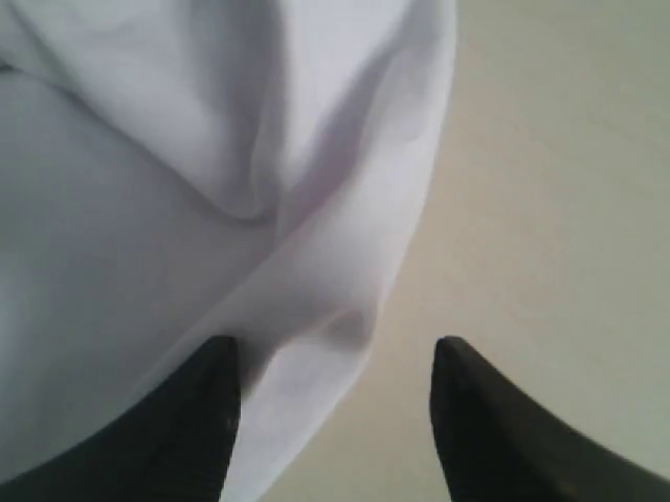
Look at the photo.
Operator: Estimate the camera's range to the spot at (x=410, y=436). I need it in cm. Round it. Return JSON.
Robot: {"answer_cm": 16}
Operator: depth from camera for the spot at (x=483, y=339)
I need it in cm. Round it. Return JSON.
Robot: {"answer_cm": 16}
Operator: What's the depth to the spot at (x=240, y=194) (cm)? Round it. Return JSON.
Robot: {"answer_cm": 16}
Operator: Camera-to-spot at (x=386, y=237) range (cm)? Round it. Return JSON.
Robot: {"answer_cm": 16}
Operator: What's the range from the camera to the spot at (x=500, y=21) (cm)? Round it. Return JSON.
Robot: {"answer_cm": 17}
Operator: For the log: distance between the spot at (x=651, y=415) and the spot at (x=410, y=436) (cm)? Round it. Return JSON.
Robot: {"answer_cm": 7}
Operator: Tell me if the spot at (x=550, y=346) is nearer to the camera than 20 cm. Return JSON.
Robot: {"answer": true}
